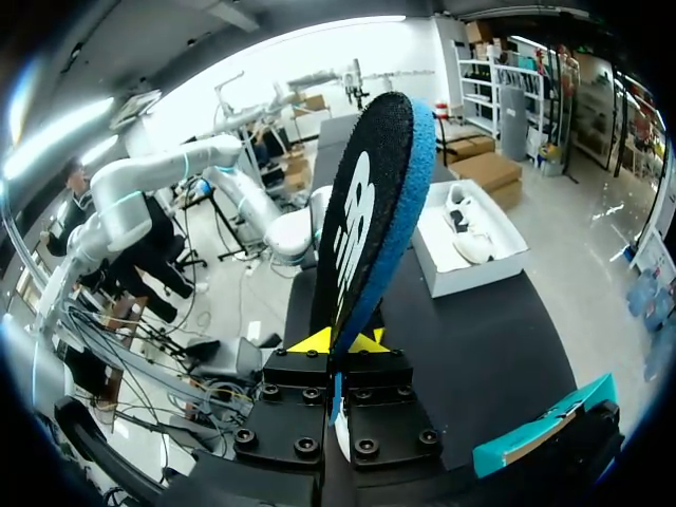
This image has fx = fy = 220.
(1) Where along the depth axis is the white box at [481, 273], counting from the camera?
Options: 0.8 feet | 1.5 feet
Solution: 1.5 feet
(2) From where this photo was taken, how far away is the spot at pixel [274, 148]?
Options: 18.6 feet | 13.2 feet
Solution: 13.2 feet
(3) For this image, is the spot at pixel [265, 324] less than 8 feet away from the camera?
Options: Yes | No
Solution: Yes
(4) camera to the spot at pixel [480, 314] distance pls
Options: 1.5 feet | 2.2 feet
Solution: 1.5 feet
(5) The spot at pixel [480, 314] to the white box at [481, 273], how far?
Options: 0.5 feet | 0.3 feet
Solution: 0.3 feet
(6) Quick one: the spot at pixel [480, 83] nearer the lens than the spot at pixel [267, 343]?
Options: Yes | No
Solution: No
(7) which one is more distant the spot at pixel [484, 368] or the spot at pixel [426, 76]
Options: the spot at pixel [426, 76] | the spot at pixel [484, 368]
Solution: the spot at pixel [426, 76]
